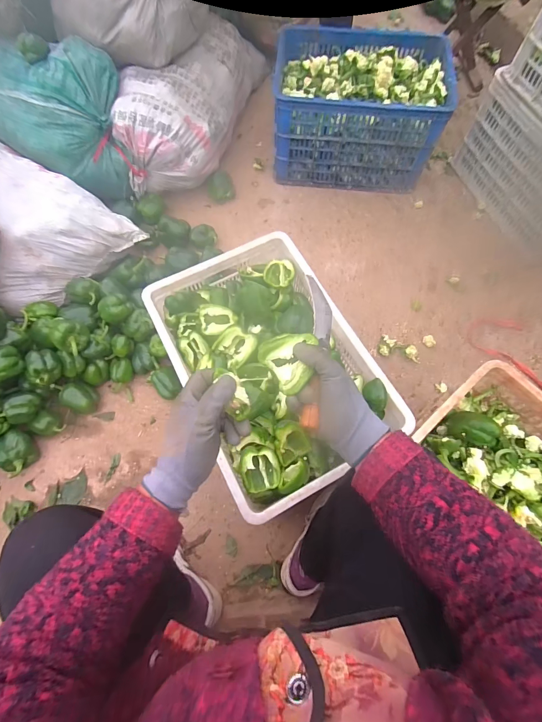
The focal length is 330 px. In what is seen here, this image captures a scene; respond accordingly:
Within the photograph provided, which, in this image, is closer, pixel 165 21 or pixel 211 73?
pixel 165 21

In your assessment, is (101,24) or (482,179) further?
(482,179)

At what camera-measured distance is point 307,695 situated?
0.225 m

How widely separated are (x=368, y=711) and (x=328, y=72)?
4.519ft

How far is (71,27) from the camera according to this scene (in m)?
0.978

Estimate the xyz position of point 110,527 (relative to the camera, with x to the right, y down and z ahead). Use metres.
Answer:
(-0.156, 0.162, 0.322)

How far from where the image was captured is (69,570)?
0.301m

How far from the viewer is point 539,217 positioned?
988 millimetres

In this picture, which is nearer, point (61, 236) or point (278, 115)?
point (61, 236)

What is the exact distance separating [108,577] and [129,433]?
609mm

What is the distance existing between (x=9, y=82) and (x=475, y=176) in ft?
4.731

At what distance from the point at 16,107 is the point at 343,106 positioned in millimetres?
901

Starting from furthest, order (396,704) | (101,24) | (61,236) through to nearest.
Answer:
(101,24) → (61,236) → (396,704)

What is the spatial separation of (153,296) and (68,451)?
1.575 ft

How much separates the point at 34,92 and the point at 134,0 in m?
0.382

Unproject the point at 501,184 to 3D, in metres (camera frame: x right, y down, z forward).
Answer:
(0.739, -0.568, 1.066)

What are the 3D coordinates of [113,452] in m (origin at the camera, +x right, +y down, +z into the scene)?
(-0.405, 0.235, 0.853)

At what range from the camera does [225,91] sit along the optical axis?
1.115 metres

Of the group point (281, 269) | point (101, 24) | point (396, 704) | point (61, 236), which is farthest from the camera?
point (101, 24)

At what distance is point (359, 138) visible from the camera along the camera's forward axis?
1.028 meters

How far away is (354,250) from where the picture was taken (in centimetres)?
109.3

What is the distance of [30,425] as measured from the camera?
2.701ft

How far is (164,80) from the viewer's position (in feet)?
3.303
